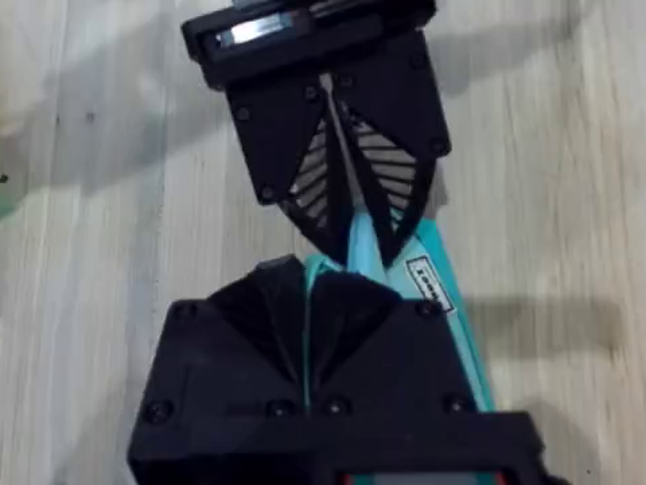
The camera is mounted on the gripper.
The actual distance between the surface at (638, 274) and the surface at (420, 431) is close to 9.9 inches.
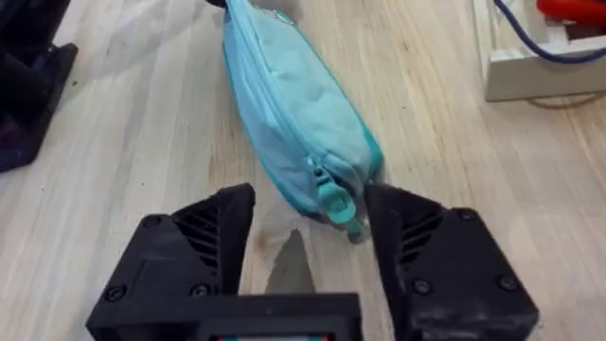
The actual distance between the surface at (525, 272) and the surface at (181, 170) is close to 11.0 inches.
